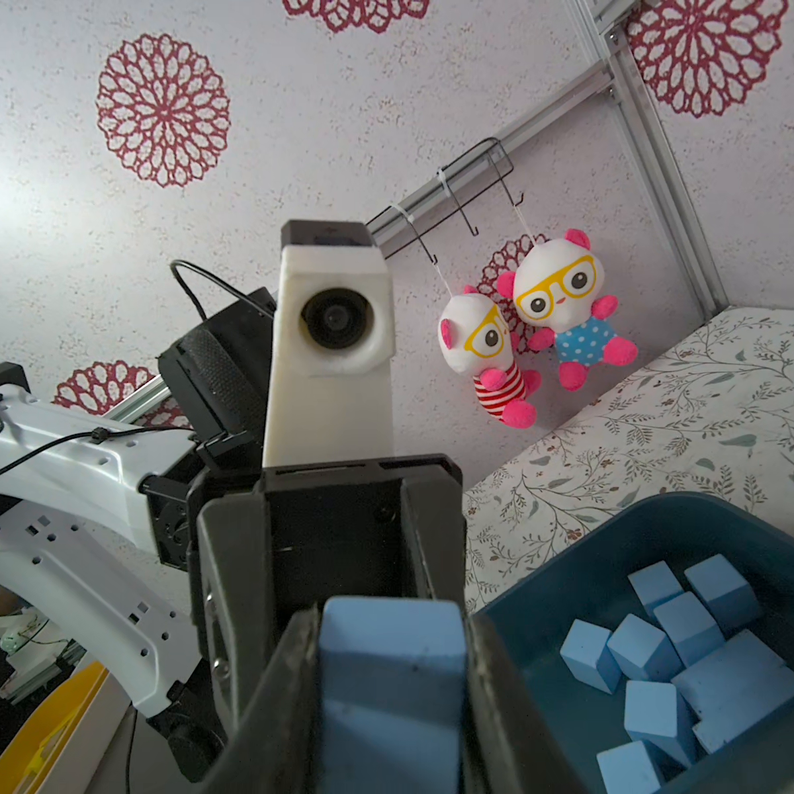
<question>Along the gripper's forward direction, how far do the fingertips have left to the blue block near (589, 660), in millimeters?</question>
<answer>144 millimeters.</answer>
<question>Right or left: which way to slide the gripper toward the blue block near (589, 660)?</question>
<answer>For the blue block near (589, 660), it's right.</answer>
